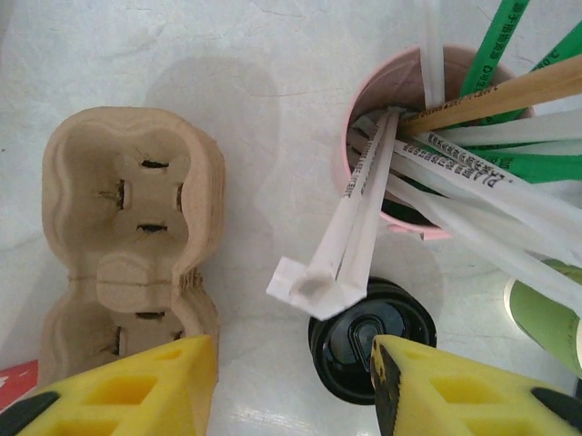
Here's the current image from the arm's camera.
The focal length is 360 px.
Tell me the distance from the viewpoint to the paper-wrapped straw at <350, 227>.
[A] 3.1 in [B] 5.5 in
B
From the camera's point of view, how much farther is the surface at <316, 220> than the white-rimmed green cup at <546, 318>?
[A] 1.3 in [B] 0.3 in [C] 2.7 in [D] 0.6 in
C
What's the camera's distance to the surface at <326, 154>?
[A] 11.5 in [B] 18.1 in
A
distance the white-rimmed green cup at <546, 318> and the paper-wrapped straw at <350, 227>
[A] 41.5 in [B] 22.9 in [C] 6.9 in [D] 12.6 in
C
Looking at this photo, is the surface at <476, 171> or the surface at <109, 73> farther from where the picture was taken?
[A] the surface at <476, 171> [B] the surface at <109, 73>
B
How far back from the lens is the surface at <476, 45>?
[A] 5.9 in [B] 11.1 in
B
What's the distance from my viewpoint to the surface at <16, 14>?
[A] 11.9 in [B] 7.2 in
A
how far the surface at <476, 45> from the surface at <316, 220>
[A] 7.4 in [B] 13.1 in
A
